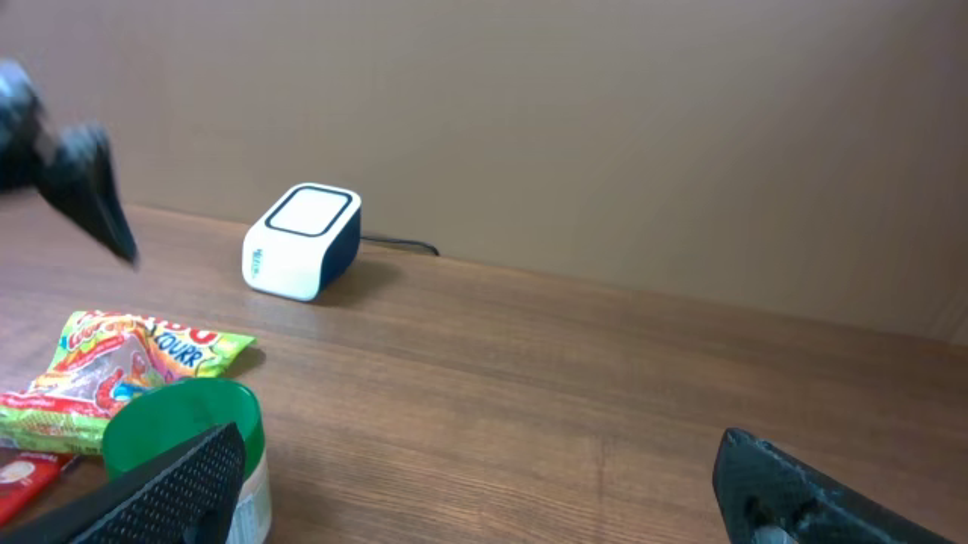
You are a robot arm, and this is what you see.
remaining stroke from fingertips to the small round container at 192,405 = 0.114 m
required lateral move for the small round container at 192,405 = left
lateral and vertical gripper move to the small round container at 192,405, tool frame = 0.140 m left, then 0.087 m down
